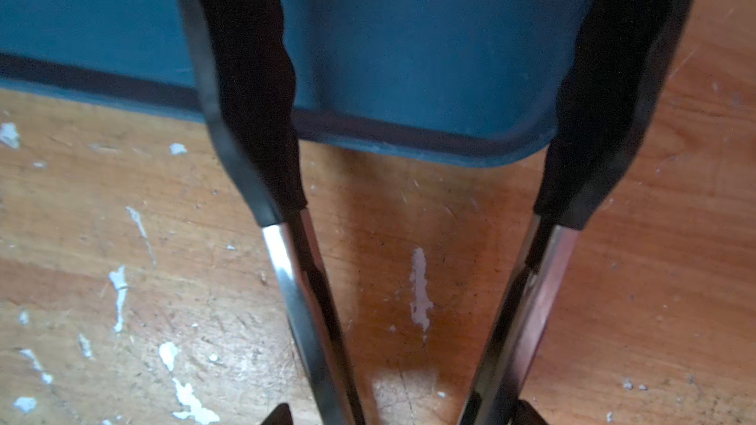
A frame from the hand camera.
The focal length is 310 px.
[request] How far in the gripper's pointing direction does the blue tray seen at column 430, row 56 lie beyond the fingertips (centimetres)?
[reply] 5.2 centimetres
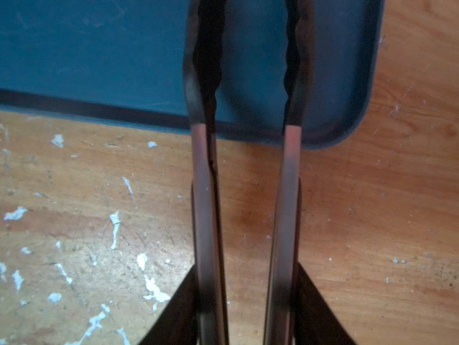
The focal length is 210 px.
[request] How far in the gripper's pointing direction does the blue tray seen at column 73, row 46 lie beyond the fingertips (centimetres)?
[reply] 6.1 centimetres
